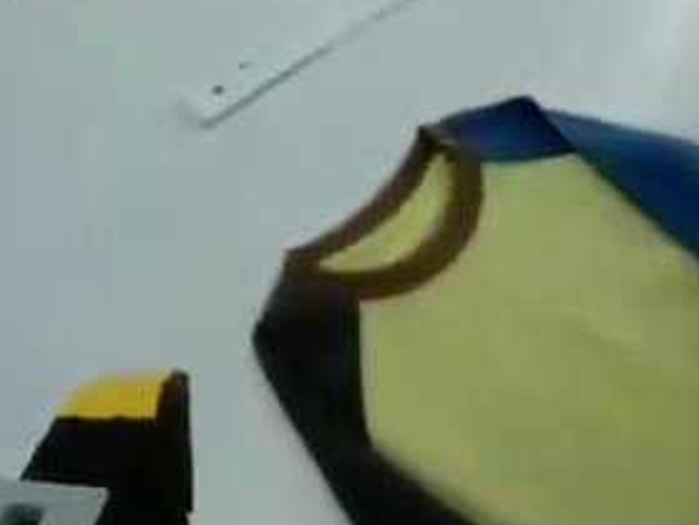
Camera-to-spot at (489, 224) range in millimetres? About 295 mm.
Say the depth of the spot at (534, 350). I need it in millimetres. About 250 mm.
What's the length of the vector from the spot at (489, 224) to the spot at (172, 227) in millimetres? About 198 mm.
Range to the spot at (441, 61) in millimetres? About 392 mm.
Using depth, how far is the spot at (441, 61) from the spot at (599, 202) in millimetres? About 179 mm.
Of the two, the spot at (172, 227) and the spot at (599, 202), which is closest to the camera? The spot at (599, 202).
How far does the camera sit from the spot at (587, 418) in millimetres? About 225 mm.
